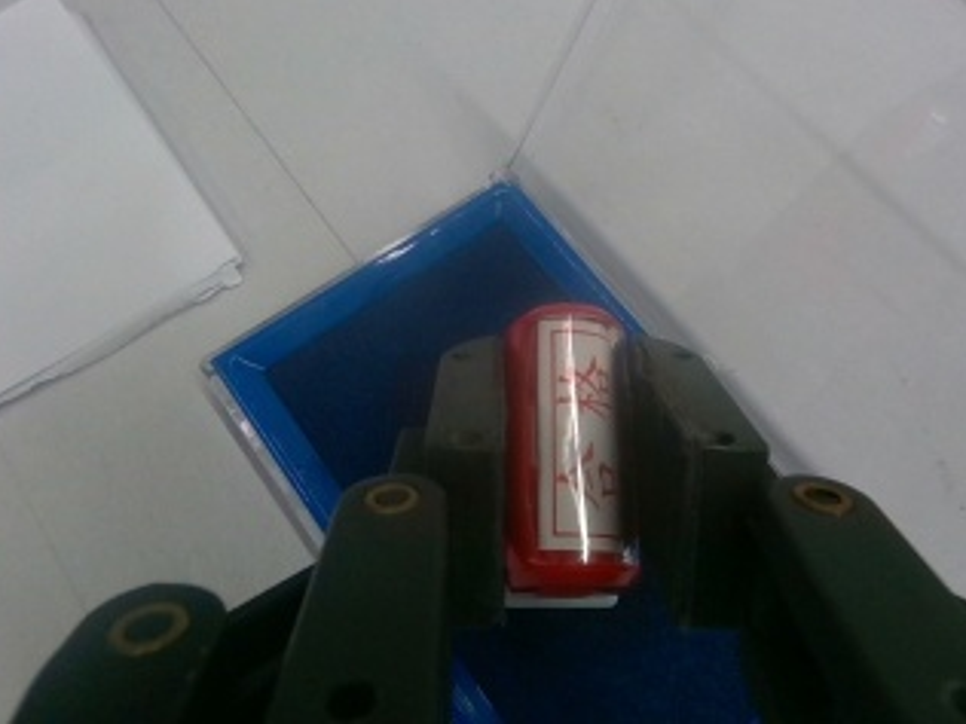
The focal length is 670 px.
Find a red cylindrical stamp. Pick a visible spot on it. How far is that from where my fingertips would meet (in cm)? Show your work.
Where the fingertips would meet: at (559, 395), depth ≈ 11.2 cm
Red cylindrical stamp: at (573, 560), depth ≈ 8.5 cm
Ahead = object depth - fingertip depth = 8.5 - 11.2 = -2.7 cm
Right of the fingertips ≈ 0.0 cm
Down from the fingertips ≈ 2.0 cm
Total distance = √(ahead² + right² + down²) = √((-2.7)² + 0.0² + 2.0²) = 3.4 cm
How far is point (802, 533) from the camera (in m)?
0.065
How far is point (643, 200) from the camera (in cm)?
18.5
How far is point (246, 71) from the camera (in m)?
0.192
